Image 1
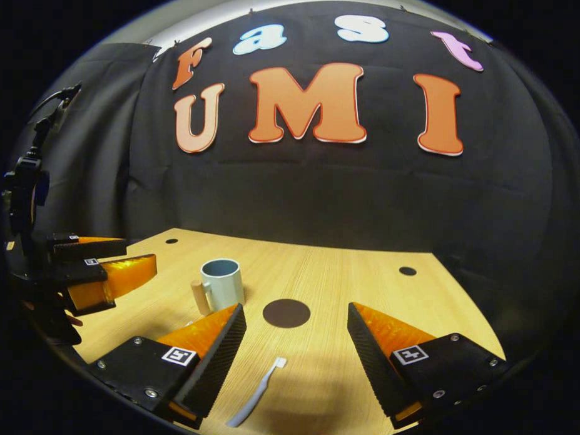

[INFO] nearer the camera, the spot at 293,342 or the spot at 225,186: the spot at 293,342
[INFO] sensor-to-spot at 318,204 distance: 23.8 in
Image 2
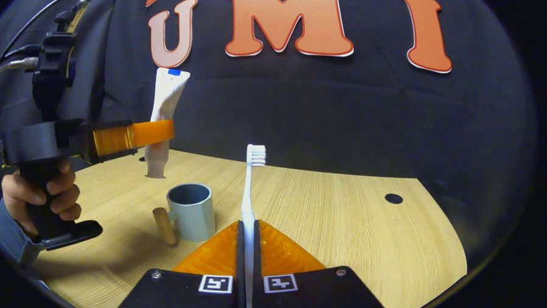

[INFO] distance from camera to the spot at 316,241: 11.8 in
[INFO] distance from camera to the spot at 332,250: 10.8 in
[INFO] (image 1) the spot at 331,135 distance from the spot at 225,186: 16.5 in
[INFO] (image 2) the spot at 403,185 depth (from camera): 18.4 in
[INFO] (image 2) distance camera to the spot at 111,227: 9.7 in
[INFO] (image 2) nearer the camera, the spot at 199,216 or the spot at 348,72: the spot at 199,216
